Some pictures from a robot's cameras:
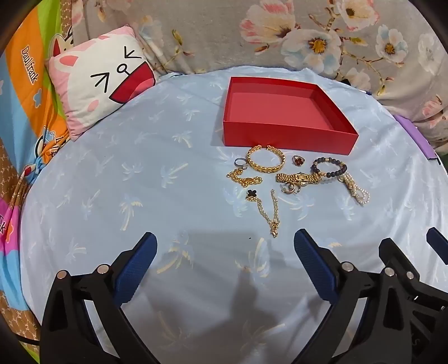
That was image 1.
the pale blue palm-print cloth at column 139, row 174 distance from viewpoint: 25.4 centimetres.
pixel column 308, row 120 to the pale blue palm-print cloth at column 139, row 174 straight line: 35.4 centimetres.
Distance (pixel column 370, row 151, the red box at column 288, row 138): 21.5 centimetres.
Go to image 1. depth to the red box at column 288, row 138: 25.7 centimetres.
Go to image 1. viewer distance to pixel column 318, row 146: 26.0 centimetres.
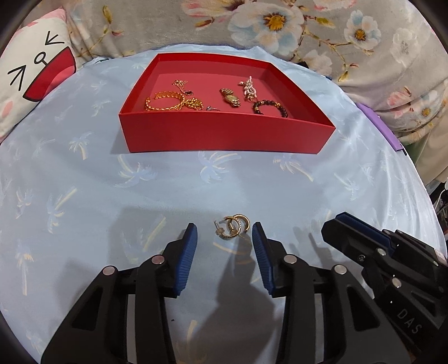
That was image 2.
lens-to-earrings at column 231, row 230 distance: 13.3 centimetres.
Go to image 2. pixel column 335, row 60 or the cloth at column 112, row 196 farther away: Pixel column 335, row 60.
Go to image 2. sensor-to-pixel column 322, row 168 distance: 20.0 centimetres.
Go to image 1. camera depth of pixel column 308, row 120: 33.3 centimetres.
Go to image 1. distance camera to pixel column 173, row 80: 48.3 centimetres.
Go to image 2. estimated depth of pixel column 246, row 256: 12.2 centimetres.
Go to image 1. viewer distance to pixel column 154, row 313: 13.1 centimetres.
